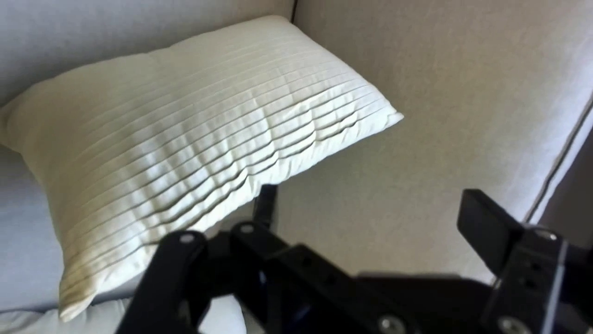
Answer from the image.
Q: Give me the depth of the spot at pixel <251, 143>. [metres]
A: 0.362 metres
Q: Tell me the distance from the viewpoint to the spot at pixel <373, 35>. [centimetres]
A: 49.4 centimetres
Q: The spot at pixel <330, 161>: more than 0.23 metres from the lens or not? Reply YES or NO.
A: YES
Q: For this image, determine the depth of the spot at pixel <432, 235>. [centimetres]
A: 51.6 centimetres
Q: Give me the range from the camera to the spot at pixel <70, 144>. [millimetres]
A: 333 millimetres
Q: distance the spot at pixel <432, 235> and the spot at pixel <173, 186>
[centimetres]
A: 38.4 centimetres
